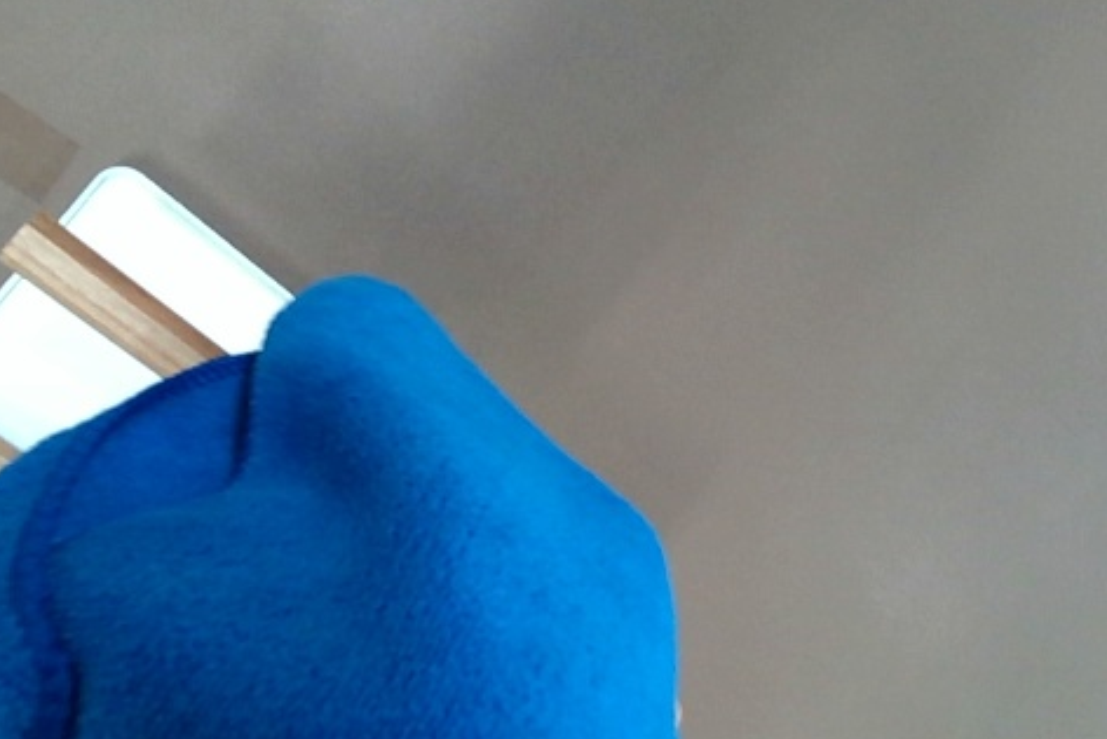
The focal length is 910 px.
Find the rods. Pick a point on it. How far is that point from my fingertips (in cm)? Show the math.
Where the fingertips would meet: at (423, 734), depth ≈ 16.4 cm
Rods: at (97, 289), depth ≈ 20.7 cm
Forward = object depth − fingertip depth = 20.7 − 16.4 = 4.3 cm
Right of the fingertips ≈ -7.7 cm
Down from the fingertips ≈ -8.5 cm
Straight-line distance = √(forward² + right² + down²) = √(4.3² + (-7.7)² + (-8.5)²) = 12.2 cm
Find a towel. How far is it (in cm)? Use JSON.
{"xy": [331, 618], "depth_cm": 10.5}
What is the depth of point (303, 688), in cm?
9.9
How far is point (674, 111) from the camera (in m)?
0.366
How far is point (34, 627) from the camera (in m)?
0.111
